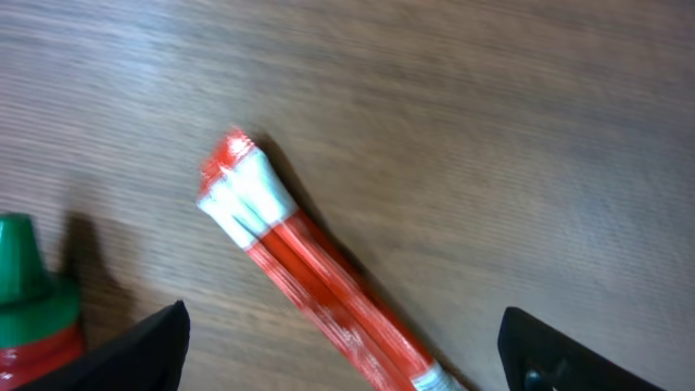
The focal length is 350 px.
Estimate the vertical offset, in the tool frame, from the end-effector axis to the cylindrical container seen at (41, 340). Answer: 3.2 cm down
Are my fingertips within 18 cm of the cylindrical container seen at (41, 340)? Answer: yes
